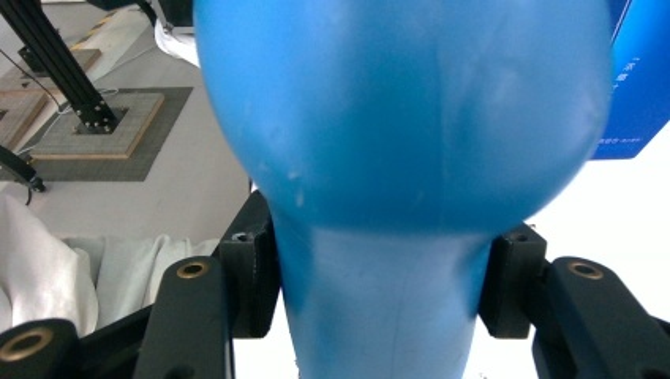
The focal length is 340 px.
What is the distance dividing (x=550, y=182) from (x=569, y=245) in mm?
297

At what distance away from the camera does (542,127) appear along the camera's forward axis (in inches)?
1.73

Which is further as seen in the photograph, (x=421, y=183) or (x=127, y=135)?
(x=127, y=135)

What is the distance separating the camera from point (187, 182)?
120.2 cm

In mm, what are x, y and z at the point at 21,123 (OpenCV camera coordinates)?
(-1351, -281, 1472)

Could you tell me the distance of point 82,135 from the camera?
1.389 meters

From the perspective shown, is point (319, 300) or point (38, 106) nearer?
point (319, 300)

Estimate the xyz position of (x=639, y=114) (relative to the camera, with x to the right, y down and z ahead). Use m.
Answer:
(0.271, -0.066, 0.303)

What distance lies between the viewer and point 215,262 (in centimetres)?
7.1

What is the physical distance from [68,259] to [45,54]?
1246mm

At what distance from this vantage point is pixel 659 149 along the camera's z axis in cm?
35.5

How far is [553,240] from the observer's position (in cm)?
29.0

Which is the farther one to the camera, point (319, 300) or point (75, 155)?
point (75, 155)

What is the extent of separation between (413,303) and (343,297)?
0.52 inches

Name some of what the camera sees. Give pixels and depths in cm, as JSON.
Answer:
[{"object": "bottle", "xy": [403, 101], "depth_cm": 4.2}]

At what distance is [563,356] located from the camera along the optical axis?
0.203 ft

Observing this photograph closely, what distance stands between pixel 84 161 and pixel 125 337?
1.545 m

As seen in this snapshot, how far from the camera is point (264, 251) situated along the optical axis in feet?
0.258
